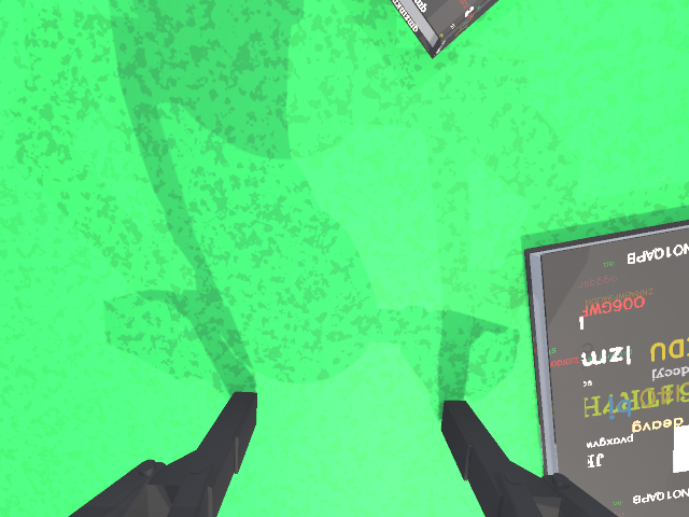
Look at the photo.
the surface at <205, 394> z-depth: 5.8 in
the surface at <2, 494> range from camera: 6.3 in
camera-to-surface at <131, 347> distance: 5.6 in
